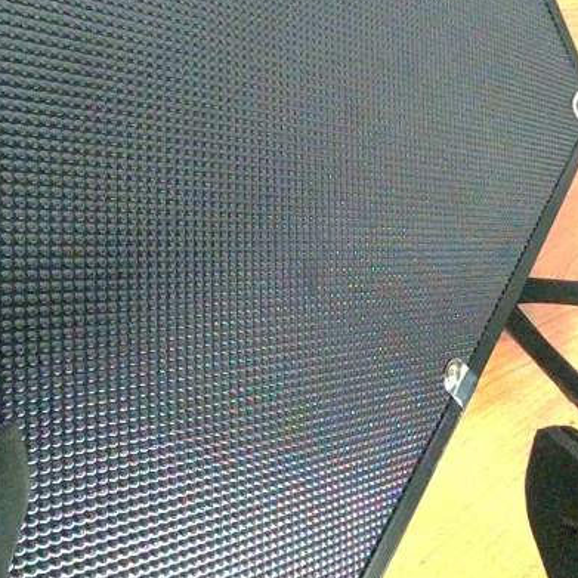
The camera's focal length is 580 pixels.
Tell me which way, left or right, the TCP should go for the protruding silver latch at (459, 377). Right.
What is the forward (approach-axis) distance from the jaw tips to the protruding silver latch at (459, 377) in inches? 3.4 inches.
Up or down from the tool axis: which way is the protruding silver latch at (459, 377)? Down.
